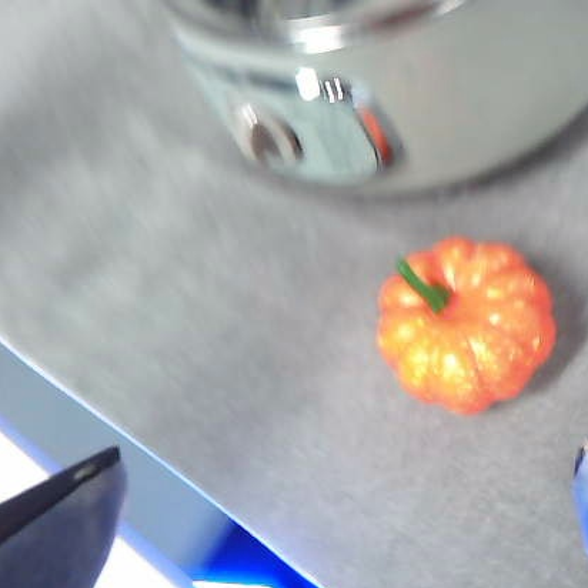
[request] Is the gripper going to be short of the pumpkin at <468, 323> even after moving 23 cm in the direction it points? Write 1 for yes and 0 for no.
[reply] 0
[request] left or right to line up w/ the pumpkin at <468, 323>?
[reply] right
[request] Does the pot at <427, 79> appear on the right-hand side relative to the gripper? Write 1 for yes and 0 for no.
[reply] 1
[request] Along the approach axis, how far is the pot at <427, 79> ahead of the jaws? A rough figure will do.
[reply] 0.17 m
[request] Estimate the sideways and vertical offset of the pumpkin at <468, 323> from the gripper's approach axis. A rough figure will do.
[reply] right by 0.05 m, down by 0.03 m
